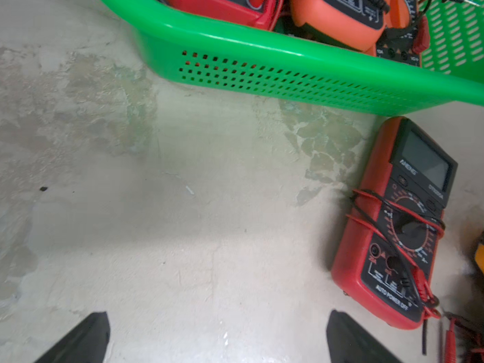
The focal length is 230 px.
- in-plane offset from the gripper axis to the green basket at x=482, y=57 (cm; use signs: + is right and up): (25, 10)
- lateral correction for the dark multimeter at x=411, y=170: right
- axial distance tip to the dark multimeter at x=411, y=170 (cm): 15
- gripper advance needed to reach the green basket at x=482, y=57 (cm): 19
